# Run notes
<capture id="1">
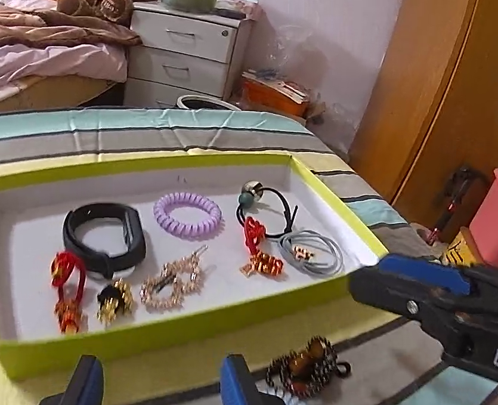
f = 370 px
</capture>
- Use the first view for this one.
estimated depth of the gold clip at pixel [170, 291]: 220 mm
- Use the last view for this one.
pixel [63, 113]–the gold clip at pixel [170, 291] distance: 290 mm
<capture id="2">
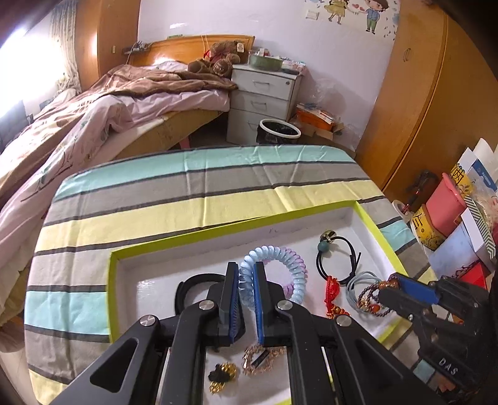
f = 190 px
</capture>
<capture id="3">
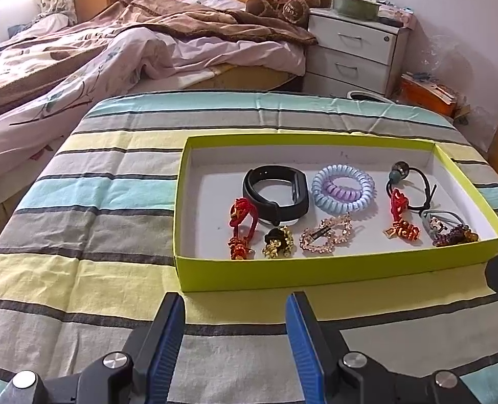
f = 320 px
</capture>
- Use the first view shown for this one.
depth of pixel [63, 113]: 390 mm
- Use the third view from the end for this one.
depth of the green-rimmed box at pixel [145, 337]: 168 mm
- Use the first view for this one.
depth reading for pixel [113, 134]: 379 mm
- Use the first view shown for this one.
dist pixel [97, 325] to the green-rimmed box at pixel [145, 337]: 36 mm
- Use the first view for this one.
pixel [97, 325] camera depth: 183 mm
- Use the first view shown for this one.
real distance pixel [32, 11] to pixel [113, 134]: 1215 mm
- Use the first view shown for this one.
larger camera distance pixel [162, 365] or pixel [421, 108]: pixel [421, 108]
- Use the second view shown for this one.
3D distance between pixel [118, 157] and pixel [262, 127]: 730 mm
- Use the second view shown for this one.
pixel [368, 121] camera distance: 1156 mm
